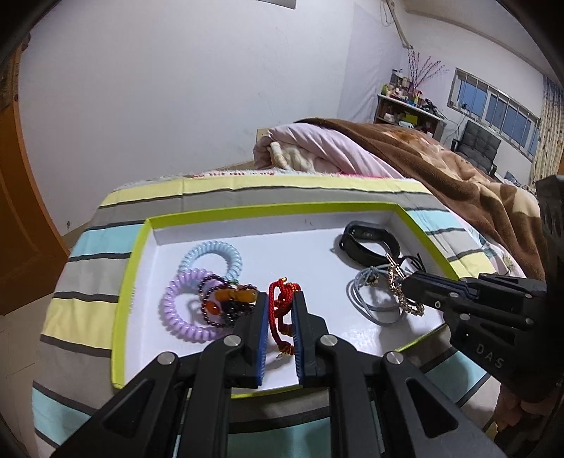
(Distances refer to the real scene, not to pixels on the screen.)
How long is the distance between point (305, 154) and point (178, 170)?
818 millimetres

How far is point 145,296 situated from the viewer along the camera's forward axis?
147 millimetres

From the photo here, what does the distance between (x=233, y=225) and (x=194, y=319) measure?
0.096 metres

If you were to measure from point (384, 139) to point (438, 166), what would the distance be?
0.249 m

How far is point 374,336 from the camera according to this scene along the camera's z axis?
0.474 feet

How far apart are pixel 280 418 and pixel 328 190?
0.279m

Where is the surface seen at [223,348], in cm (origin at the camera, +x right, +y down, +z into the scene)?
(-2.0, 3.8, 6.9)

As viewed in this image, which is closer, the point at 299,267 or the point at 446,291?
the point at 446,291

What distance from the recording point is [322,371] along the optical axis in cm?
6.4

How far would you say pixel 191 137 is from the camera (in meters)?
0.990

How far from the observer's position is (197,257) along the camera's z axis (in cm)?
18.4

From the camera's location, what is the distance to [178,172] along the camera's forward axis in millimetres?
1062

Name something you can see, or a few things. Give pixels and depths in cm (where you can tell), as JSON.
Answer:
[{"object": "brown blanket", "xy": [475, 183]}, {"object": "red braided bracelet", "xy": [278, 317]}, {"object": "blue coil tie", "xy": [211, 248]}, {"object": "purple coil tie", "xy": [183, 310]}, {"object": "gold chain", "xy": [396, 287]}, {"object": "pink quilt", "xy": [317, 148], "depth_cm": 52.3}]

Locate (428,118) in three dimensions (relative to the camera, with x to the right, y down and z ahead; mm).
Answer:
(1528, -1258, 1543)

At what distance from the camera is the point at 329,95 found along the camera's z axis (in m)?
1.371

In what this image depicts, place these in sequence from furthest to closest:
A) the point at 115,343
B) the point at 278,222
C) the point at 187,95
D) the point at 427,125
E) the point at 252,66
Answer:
the point at 427,125, the point at 252,66, the point at 187,95, the point at 278,222, the point at 115,343

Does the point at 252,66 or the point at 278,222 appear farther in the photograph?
the point at 252,66

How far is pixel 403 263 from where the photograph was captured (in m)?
0.203
